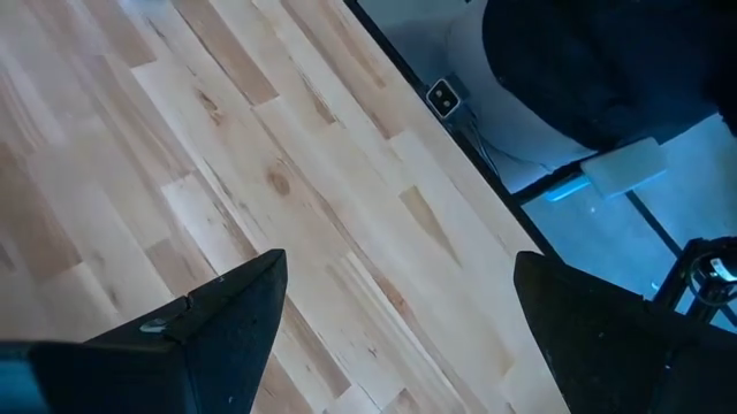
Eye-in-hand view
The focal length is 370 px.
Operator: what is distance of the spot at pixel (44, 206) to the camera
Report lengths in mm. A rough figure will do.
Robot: 349
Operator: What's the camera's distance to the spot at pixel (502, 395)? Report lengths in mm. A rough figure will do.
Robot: 437
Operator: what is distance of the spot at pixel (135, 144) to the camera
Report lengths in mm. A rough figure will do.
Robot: 395
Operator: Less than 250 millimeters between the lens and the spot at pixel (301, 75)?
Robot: No.
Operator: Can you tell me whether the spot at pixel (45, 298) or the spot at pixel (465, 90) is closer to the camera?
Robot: spot at pixel (45, 298)
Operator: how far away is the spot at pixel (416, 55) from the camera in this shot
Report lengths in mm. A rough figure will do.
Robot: 585
